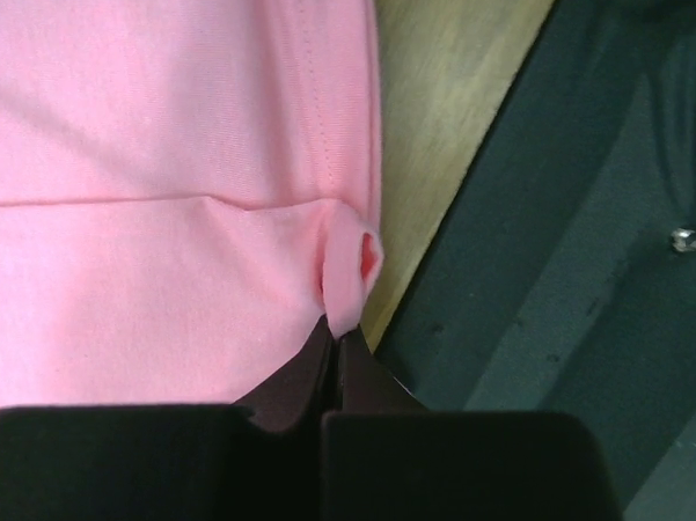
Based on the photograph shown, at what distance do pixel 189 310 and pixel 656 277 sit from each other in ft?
0.536

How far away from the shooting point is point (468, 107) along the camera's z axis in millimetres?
141

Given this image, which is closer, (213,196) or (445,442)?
(445,442)

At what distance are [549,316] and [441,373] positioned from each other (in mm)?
44

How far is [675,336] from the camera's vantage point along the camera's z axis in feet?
0.537

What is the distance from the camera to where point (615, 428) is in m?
0.173

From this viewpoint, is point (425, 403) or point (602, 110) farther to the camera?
point (425, 403)

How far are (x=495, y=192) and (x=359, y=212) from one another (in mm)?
45

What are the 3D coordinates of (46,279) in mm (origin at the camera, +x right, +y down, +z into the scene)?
(-99, 6, 149)

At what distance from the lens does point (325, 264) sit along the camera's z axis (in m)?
0.139

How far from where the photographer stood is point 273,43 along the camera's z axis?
133mm

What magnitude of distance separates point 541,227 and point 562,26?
6.2 centimetres

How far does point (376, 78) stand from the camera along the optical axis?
13.5 cm

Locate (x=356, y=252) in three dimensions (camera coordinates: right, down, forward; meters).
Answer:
(0.003, -0.002, 0.140)

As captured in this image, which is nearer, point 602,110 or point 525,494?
point 525,494

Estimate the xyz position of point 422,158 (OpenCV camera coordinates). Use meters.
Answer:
(0.024, -0.032, 0.144)

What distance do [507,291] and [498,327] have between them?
1.4 cm

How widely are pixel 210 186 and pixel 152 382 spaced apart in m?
0.073

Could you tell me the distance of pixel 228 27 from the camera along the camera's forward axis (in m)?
0.130

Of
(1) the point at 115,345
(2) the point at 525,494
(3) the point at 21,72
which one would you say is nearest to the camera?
(2) the point at 525,494

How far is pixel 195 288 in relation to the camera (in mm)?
150

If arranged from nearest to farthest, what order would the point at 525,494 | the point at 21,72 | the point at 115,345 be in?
the point at 525,494 → the point at 21,72 → the point at 115,345

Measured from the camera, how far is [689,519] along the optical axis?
0.187 meters
